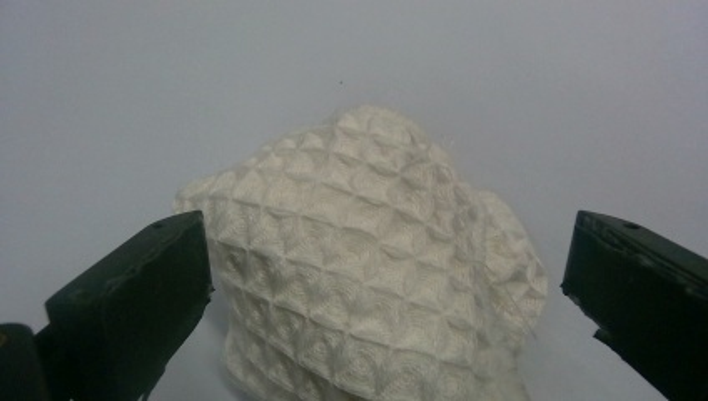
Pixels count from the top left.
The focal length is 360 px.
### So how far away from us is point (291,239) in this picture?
About 3.4 inches.

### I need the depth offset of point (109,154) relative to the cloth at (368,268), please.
About 4.1 inches.

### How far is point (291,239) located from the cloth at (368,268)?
About 0.8 inches.

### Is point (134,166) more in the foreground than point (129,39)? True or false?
True.

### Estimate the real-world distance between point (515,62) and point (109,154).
About 9.4 inches.

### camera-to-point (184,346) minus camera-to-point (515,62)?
About -3.2 inches.

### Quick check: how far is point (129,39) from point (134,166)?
About 4.0 inches.

